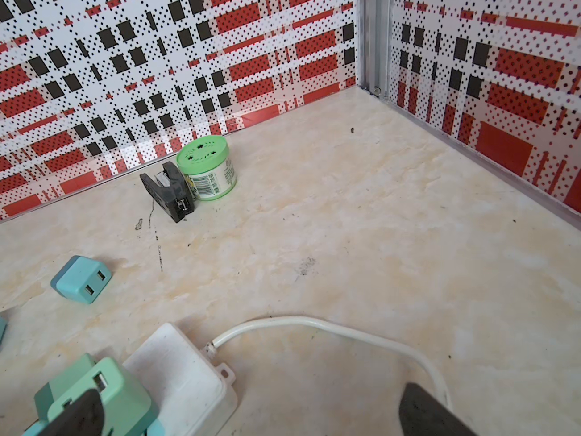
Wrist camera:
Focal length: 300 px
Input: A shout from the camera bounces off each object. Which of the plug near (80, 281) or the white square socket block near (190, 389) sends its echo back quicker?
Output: The white square socket block.
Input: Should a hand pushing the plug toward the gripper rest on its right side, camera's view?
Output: No.
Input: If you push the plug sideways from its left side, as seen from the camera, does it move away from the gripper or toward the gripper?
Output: Toward the gripper.
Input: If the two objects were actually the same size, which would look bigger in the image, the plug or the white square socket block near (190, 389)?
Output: The white square socket block.
